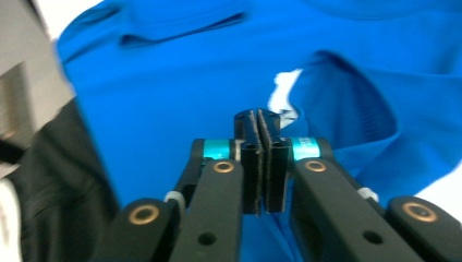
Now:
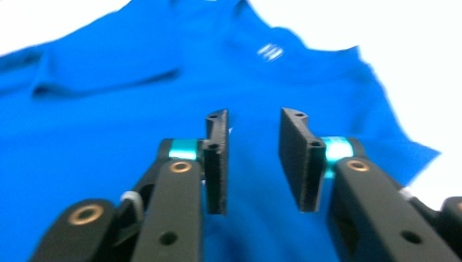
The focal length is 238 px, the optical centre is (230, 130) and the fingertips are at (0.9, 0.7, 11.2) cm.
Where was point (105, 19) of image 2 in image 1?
out of view
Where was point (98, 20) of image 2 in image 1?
out of view
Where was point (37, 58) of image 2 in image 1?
[119, 9]
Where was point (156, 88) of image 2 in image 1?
[226, 33]
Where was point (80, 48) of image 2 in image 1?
out of view
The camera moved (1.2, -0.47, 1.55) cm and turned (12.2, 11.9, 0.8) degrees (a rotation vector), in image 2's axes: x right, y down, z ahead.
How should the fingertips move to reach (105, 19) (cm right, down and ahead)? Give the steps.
Same point in image 1: out of view, so can't triangulate
Estimated depth ≈ 23.2 cm
Right of the camera ≈ -12.4 cm
Down from the camera ≈ -11.0 cm
Offset = (right, down, depth) - fingertips = (-12.4, -11.0, 23.2) - (0.9, 0.7, 11.2) = (-13.3, -11.7, 12.0) cm
Between the fingers? no
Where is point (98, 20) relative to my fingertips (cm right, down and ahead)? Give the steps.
Same point in image 1: out of view, so can't triangulate
Estimated depth ≈ 22.9 cm
Right of the camera ≈ -12.9 cm
Down from the camera ≈ -10.7 cm
Offset = (right, down, depth) - fingertips = (-12.9, -10.7, 22.9) - (0.9, 0.7, 11.2) = (-13.8, -11.4, 11.7) cm
Between the fingers? no
